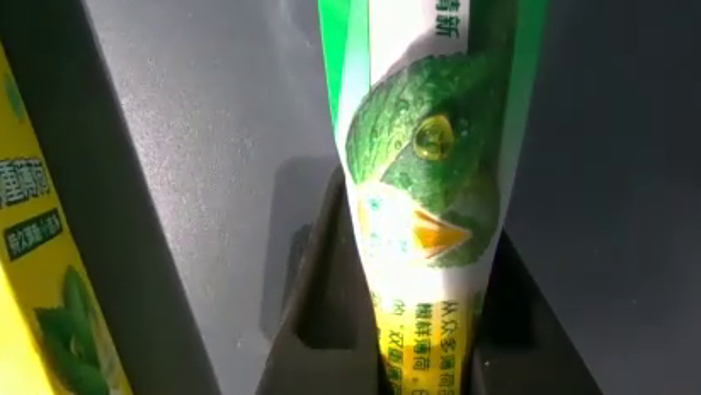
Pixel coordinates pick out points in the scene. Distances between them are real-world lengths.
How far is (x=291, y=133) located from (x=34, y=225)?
6.5 cm

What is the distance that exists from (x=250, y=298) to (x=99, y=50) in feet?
0.252

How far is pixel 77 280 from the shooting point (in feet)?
0.455

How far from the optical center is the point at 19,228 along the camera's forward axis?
0.116 metres

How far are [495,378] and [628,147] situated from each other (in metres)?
0.117

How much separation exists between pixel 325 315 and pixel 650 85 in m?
0.132

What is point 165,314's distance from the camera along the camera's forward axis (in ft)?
0.510

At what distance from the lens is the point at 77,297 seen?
0.443 ft

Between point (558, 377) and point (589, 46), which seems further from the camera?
point (589, 46)

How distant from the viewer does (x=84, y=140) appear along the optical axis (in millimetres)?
147

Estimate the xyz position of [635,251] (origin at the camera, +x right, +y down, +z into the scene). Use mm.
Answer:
(88, 17, 171)

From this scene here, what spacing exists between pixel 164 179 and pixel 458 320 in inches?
4.06

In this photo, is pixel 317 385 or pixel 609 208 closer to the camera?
pixel 317 385

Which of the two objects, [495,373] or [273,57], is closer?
[495,373]

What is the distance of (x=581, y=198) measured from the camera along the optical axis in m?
0.167

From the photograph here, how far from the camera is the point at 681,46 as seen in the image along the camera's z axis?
6.39 inches

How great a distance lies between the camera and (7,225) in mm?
111

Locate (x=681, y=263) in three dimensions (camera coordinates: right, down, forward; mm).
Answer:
(104, 21, 172)

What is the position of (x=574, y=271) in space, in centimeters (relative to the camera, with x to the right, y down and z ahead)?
(6.9, 2.3, 17.0)

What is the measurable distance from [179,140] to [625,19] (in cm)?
13.1

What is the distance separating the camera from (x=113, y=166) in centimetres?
14.8
